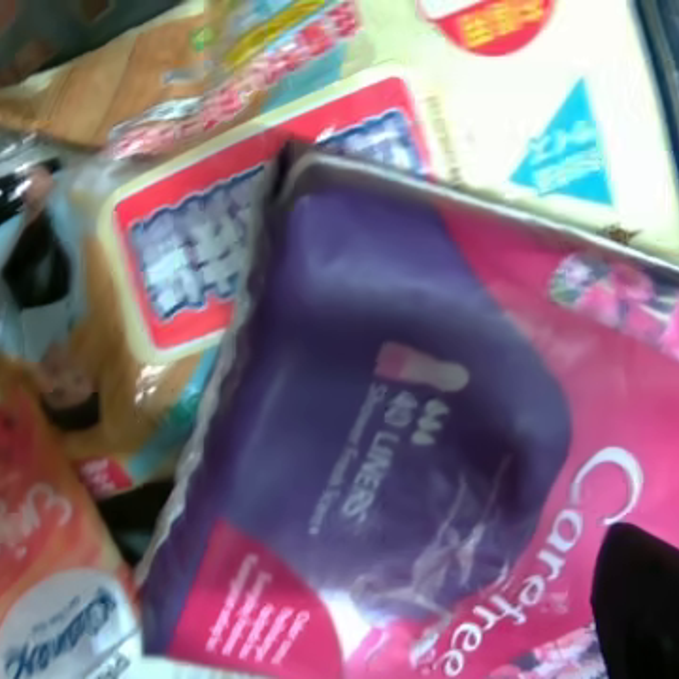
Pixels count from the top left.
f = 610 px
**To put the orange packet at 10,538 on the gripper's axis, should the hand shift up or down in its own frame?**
Go down.

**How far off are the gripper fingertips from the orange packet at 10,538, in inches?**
Distance is 3.3 inches.

